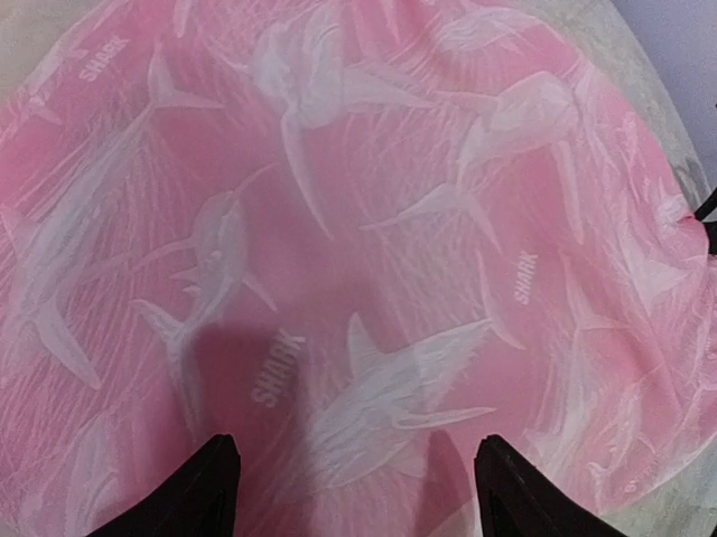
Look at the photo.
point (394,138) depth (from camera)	0.157 metres
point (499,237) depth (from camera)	0.156 metres
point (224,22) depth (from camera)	0.144 metres
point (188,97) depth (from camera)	0.130 metres
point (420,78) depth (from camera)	0.170 metres
